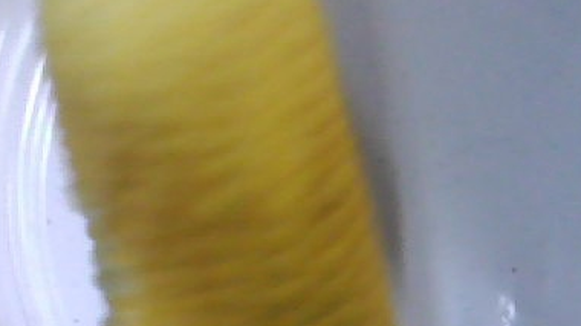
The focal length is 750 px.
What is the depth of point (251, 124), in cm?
10.6
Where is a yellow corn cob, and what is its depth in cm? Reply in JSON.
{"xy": [220, 184], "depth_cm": 10.6}
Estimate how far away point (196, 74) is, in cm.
10.3
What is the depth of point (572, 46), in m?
0.123
